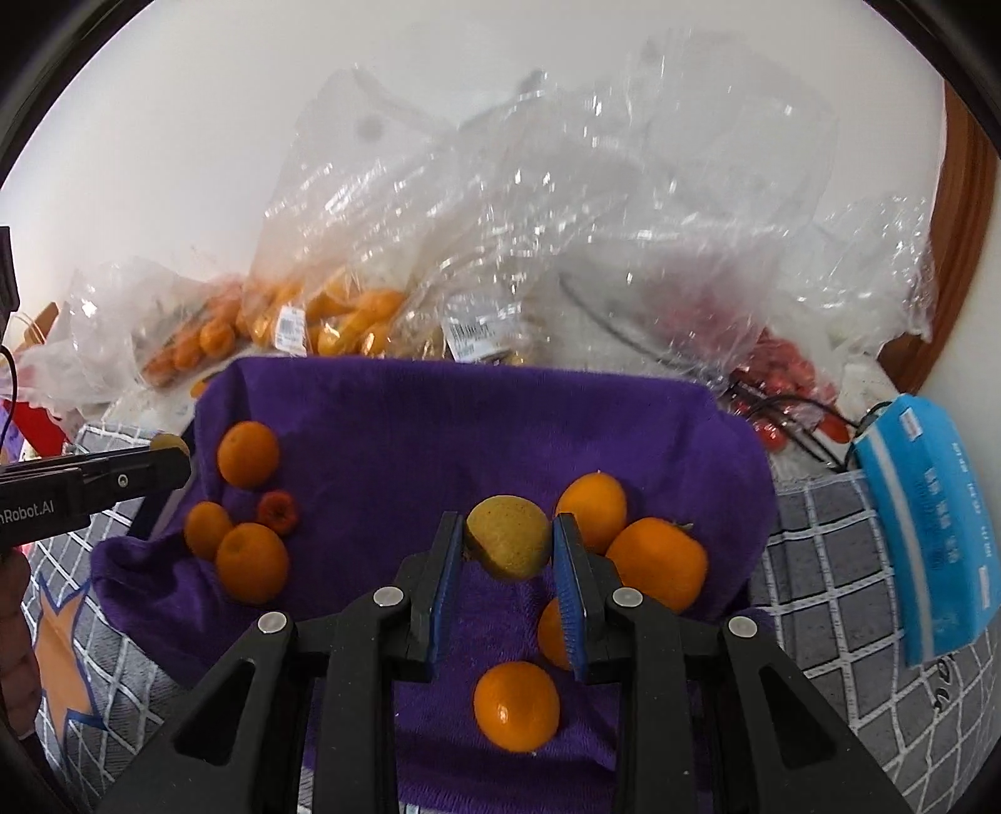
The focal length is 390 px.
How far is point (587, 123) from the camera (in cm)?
16.8
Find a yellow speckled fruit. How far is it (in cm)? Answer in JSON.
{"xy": [510, 537], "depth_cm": 10.7}
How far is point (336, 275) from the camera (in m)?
0.263
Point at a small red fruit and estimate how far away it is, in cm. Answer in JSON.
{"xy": [277, 511], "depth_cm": 17.1}
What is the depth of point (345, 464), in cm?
20.7
